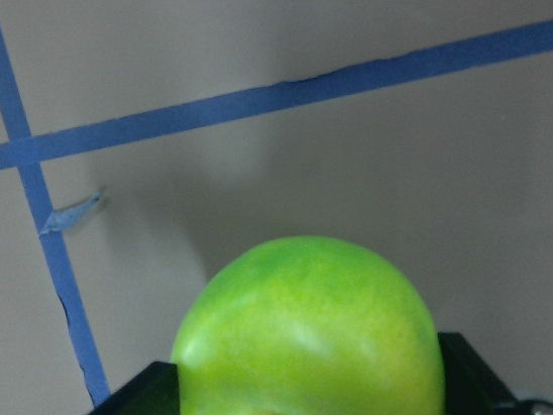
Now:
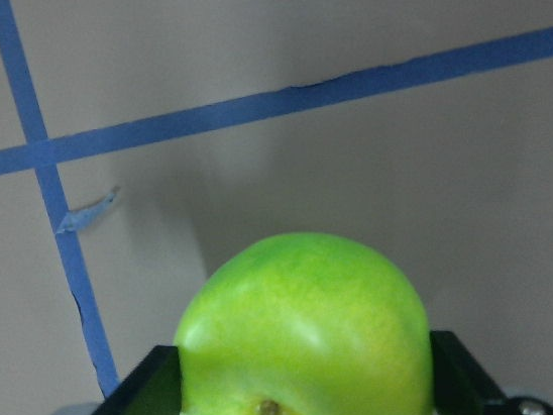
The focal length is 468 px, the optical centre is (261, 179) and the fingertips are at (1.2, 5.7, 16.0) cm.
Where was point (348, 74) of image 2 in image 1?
[344, 68]
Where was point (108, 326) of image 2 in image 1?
[95, 328]
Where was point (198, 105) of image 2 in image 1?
[187, 101]
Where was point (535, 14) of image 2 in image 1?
[537, 4]
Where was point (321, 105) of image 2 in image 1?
[316, 100]
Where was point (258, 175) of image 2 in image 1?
[251, 173]
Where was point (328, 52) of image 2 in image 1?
[323, 44]
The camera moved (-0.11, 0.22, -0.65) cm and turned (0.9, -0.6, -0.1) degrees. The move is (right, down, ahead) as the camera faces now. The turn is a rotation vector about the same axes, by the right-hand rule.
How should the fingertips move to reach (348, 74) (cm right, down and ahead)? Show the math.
In image 1: (344, 68)
Lens distortion: small
With the camera's turn undone = (344, 68) rotated by (-0.9, 0.6, 0.1) degrees = (349, 76)
Shift in y = 76 - 74 = 2 px, too small to triangulate
Depth by eye ≈ 16.6 cm
Right of the camera = (x - centre x) * depth / focal length = (348 - 261) * 16.6 / 468 = 3.1 cm
Down from the camera = (y - centre y) * depth / focal length = (74 - 179) * 16.6 / 468 = -3.7 cm
From the fingertips = (right, down, depth) - fingertips = (3.1, -3.7, 16.6) - (1.2, 5.7, 16.0) = (1.9, -9.4, 0.6) cm
Between the fingers? no
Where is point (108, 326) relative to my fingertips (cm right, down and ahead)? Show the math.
In image 1: (95, 328)
Lens distortion: small
With the camera's turn undone = (95, 328) rotated by (-0.9, 0.6, 0.1) degrees = (99, 335)
Shift in x = 99 - 108 = -9 px, too small to triangulate
Depth by eye ≈ 19.5 cm
Right of the camera = (x - centre x) * depth / focal length = (108 - 261) * 19.5 / 468 = -6.4 cm
Down from the camera = (y - centre y) * depth / focal length = (326 - 179) * 19.5 / 468 = 6.1 cm
From the fingertips = (right, down, depth) - fingertips = (-6.4, 6.1, 19.5) - (1.2, 5.7, 16.0) = (-7.6, 0.4, 3.5) cm
Between the fingers? no
